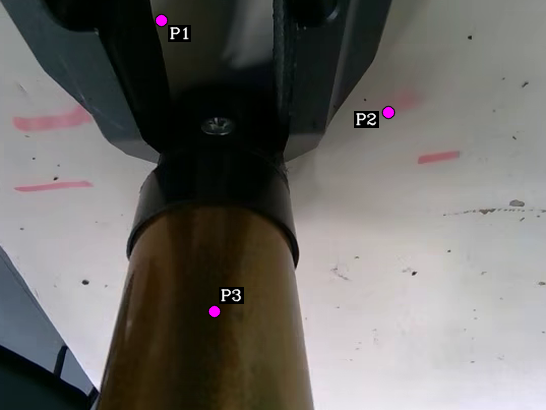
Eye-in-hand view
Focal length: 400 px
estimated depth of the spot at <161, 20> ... 3.2 inches
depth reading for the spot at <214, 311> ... 2.1 inches
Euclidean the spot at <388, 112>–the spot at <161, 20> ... 2.2 inches
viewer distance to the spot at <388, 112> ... 3.7 inches
